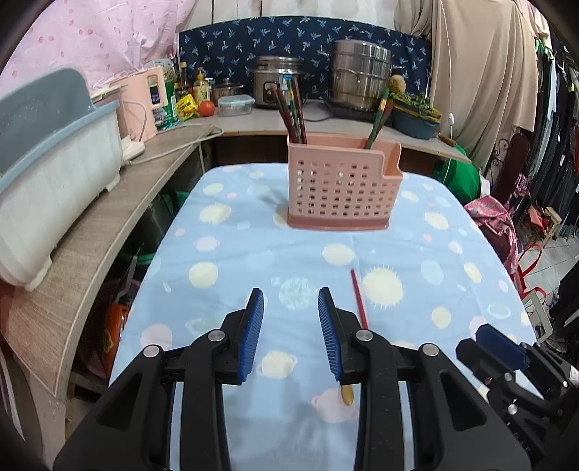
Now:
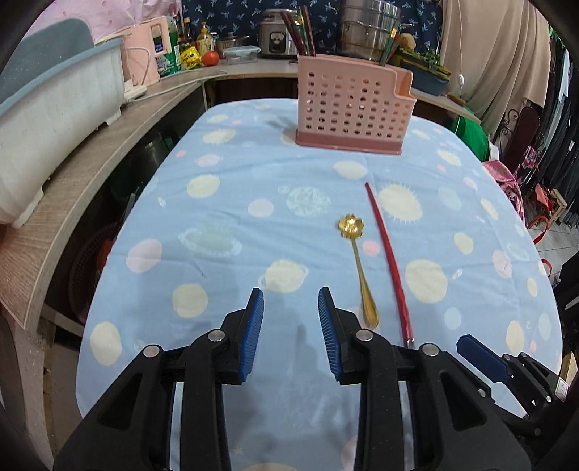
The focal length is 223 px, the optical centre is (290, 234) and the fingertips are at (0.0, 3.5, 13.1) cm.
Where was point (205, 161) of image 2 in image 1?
[203, 244]
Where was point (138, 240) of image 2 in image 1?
[148, 323]
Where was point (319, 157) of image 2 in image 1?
[309, 243]
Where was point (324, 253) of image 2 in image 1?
[311, 343]
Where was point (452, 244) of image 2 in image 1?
[430, 320]
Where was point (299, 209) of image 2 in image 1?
[289, 302]
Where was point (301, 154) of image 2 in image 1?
[292, 240]
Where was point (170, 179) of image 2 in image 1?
[172, 263]
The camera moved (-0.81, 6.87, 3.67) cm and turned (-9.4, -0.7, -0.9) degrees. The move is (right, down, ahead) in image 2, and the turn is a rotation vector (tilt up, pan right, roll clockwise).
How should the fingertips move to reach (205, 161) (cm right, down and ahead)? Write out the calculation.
In image 1: (203, 244)
Lens distortion: too large to triangulate
Depth ≈ 30.8 cm
Right of the camera ≈ -12.9 cm
Down from the camera ≈ -11.2 cm
From the fingertips = (right, down, depth) - fingertips = (-12.9, -11.2, 30.8) - (0.0, 3.5, 13.1) = (-12.9, -14.7, 17.7) cm
Between the fingers? no
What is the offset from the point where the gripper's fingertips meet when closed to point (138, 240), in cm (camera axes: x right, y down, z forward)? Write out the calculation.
In image 1: (148, 323)
Lens distortion: too large to triangulate
Depth ≈ 21.8 cm
Right of the camera ≈ -17.9 cm
Down from the camera ≈ 0.6 cm
From the fingertips = (right, down, depth) - fingertips = (-17.9, 0.6, 21.8) - (0.0, 3.5, 13.1) = (-17.9, -2.9, 8.7) cm
Between the fingers? no
